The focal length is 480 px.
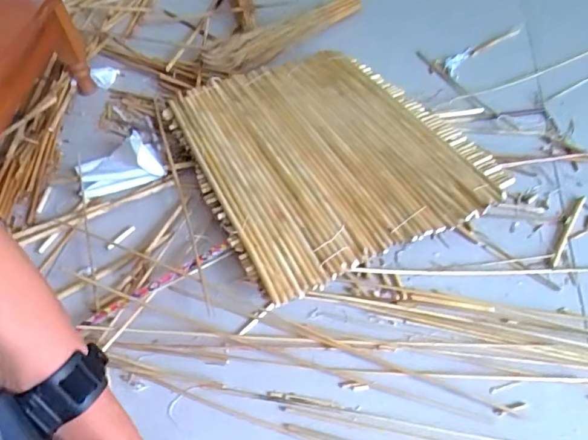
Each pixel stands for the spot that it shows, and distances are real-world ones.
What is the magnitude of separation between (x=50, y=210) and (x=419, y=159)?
0.630 metres

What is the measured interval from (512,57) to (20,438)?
1.064 metres

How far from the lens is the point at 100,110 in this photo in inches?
37.11

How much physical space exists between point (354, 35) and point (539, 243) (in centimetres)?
70.6

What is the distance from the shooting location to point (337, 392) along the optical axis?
599 millimetres

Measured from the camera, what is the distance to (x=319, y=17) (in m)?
1.041

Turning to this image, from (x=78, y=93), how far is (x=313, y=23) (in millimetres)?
513

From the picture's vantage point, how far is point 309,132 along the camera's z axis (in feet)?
2.726

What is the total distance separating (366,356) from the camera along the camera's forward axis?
24.62 inches

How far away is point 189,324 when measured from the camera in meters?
0.657

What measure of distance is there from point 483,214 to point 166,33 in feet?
2.640

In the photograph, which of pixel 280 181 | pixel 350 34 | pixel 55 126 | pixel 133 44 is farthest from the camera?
pixel 350 34

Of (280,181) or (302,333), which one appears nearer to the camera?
(302,333)

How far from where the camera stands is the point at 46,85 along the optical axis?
937 millimetres

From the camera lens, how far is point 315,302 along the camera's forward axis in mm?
674

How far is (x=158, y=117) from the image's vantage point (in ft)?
2.963

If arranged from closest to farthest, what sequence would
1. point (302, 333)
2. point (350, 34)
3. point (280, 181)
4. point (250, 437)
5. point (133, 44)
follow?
1. point (250, 437)
2. point (302, 333)
3. point (280, 181)
4. point (133, 44)
5. point (350, 34)

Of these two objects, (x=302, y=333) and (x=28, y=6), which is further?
(x=28, y=6)

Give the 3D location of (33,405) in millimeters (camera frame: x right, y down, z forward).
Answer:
(-177, 127, 324)

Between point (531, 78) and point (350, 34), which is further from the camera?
point (350, 34)

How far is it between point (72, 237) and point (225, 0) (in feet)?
2.205

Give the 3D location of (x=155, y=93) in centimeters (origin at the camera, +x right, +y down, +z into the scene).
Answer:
(-27.9, -25.5, 96.0)

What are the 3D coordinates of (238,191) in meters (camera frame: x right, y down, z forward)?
(-0.087, -0.044, 0.741)
